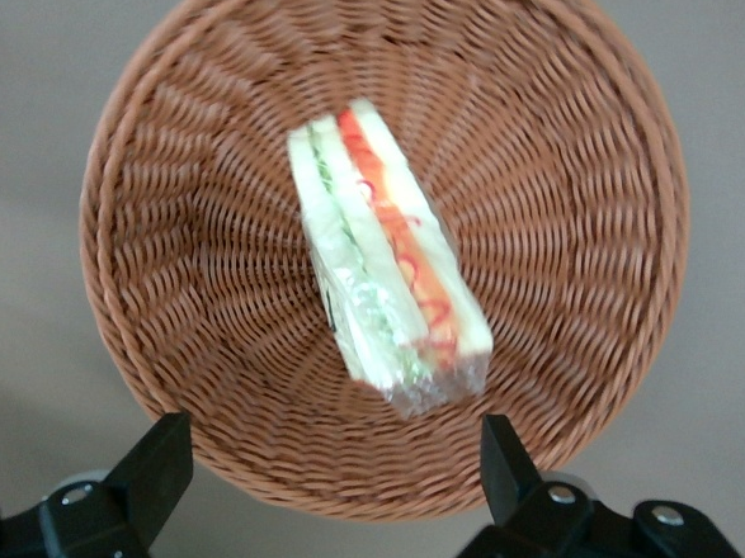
To reach the sandwich at (x=386, y=264), the wide reddish-brown wicker basket at (x=196, y=208) would have to move horizontally in the image, toward the right.
the depth move for the wide reddish-brown wicker basket at (x=196, y=208) to reach the sandwich at (x=386, y=264), relative to the camera, is closer
